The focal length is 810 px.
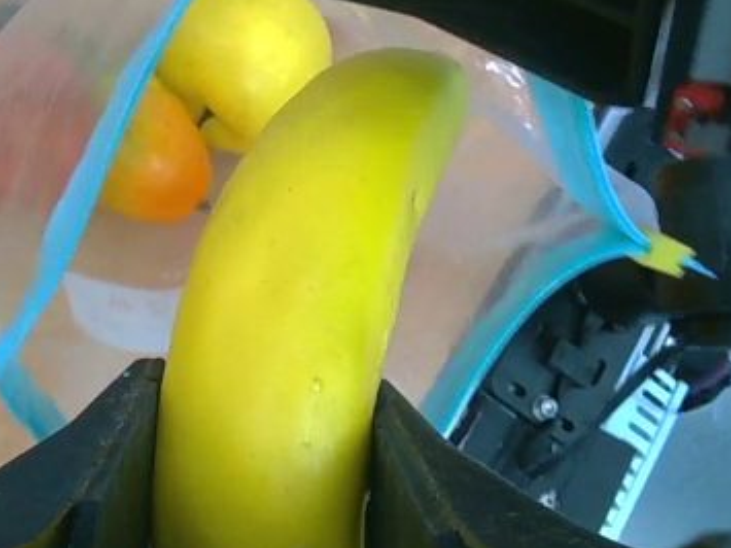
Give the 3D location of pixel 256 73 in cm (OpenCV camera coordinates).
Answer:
(-4.6, -8.3, 33.3)

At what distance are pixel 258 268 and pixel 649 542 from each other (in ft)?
1.408

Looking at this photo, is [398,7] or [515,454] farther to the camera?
[515,454]

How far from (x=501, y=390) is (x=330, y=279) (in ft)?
1.107

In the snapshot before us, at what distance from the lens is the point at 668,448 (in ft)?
1.612

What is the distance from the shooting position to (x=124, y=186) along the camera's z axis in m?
0.318

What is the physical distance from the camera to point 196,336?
0.396 ft

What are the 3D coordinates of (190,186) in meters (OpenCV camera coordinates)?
(-0.073, -0.037, 0.330)

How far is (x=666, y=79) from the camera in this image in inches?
5.41

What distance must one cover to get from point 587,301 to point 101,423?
1.256 feet

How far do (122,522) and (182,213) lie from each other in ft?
0.842

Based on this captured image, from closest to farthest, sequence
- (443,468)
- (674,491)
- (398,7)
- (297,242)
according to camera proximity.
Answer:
(443,468) < (297,242) < (398,7) < (674,491)

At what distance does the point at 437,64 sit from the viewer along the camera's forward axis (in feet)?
0.533

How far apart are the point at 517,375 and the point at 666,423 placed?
0.347 feet

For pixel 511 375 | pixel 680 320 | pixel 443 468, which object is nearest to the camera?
pixel 443 468

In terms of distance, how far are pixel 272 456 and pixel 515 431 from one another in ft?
1.172

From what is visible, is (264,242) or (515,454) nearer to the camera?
(264,242)

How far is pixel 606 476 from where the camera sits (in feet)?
1.532

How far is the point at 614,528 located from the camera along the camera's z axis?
467mm

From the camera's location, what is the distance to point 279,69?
33.6 cm

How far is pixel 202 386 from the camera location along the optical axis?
0.381 feet

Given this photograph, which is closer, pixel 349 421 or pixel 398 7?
pixel 349 421

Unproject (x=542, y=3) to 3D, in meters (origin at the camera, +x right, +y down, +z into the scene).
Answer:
(0.033, -0.052, 0.159)
